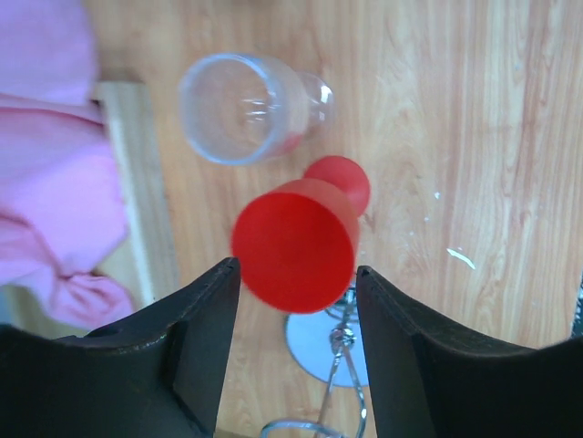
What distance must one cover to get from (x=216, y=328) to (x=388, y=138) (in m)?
0.286

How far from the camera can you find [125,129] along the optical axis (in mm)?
360

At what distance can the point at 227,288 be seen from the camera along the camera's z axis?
12.2 centimetres

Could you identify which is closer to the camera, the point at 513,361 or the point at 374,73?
the point at 513,361

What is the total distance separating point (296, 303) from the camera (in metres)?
0.234

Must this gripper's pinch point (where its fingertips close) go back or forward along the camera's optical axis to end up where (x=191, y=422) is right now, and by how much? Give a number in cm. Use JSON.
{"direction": "back", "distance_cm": 6.3}

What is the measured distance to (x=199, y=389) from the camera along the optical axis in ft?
0.301

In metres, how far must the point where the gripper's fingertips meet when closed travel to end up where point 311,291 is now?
0.085

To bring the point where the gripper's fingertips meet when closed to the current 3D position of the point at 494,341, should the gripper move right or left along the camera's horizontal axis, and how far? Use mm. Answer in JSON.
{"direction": "right", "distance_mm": 42}

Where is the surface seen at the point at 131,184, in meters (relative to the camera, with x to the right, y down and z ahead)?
(-0.174, -0.039, 0.373)

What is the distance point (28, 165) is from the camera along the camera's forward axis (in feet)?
1.144

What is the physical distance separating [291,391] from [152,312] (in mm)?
434

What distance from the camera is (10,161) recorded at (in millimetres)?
317

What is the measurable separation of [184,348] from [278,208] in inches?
5.67

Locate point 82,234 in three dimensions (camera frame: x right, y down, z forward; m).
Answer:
(-0.263, 0.016, 0.432)

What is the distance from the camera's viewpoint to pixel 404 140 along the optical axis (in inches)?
13.45

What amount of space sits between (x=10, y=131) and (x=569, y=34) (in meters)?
0.457

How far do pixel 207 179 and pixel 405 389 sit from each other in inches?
14.19

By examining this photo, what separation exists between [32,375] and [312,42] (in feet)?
1.155

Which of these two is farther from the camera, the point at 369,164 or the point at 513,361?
the point at 369,164

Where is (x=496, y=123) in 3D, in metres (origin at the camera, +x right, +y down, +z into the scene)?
(0.181, -0.089, 0.319)

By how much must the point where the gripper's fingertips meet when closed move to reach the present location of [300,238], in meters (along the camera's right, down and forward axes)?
(0.003, -0.008, 0.073)

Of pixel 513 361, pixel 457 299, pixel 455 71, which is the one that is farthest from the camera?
pixel 457 299

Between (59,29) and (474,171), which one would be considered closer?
(59,29)

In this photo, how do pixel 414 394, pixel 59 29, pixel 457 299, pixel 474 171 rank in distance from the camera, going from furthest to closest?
pixel 457 299
pixel 474 171
pixel 59 29
pixel 414 394

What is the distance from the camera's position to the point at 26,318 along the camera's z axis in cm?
48.9

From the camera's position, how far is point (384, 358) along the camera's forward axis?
95 mm
